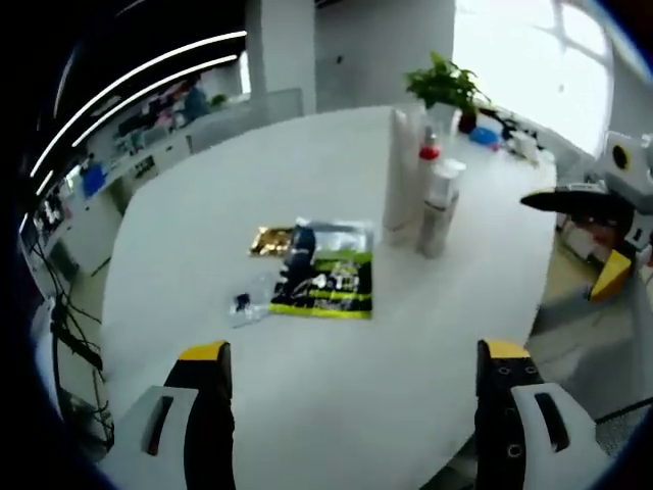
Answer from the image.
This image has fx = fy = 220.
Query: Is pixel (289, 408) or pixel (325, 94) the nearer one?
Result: pixel (289, 408)
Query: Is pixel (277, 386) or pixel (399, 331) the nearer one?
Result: pixel (277, 386)
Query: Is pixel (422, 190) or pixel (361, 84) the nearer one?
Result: pixel (422, 190)
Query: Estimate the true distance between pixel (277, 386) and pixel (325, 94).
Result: 3542 mm
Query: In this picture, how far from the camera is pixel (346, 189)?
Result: 406 mm
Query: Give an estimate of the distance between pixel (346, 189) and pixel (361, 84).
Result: 2809 mm
